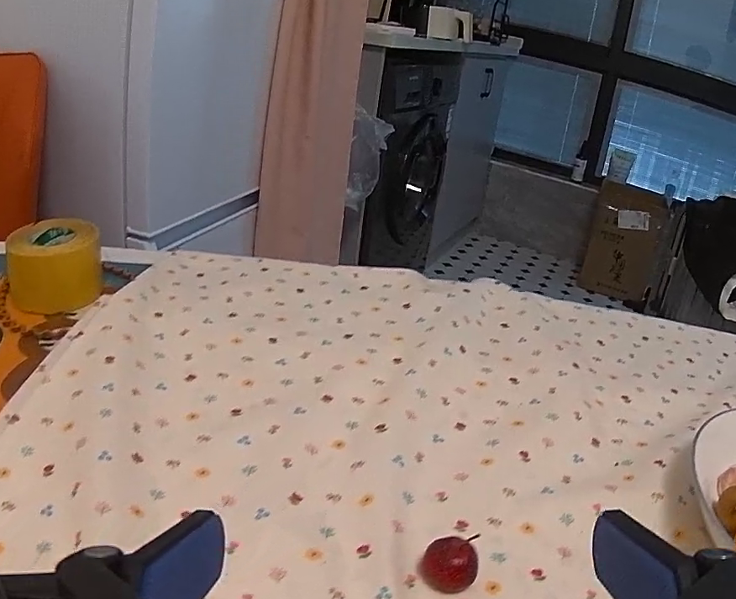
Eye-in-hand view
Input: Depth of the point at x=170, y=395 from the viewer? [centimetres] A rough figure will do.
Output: 37 cm
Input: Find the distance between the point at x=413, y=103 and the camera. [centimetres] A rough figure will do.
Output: 179 cm
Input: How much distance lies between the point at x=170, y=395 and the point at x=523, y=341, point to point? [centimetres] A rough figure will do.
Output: 27 cm
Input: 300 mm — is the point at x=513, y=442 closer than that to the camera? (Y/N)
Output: N
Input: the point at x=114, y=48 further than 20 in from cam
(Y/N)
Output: Y
